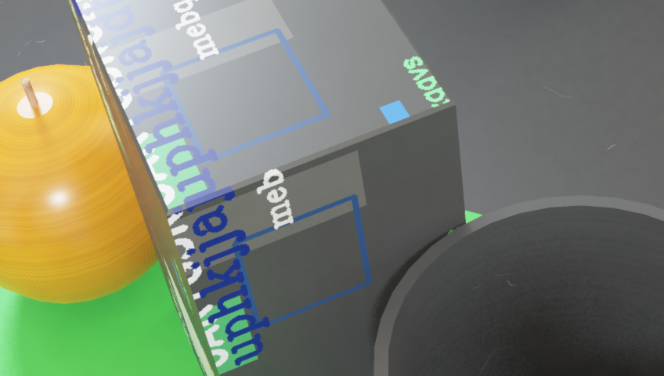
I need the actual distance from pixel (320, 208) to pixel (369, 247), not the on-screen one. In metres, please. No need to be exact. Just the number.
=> 0.02
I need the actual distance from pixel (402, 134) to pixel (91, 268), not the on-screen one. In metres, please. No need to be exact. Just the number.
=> 0.16
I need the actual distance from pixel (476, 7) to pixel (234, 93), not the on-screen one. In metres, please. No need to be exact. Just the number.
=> 1.36
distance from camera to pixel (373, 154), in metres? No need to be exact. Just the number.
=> 0.28
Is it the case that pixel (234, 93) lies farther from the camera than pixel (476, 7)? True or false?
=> false
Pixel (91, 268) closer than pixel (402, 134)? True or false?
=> false
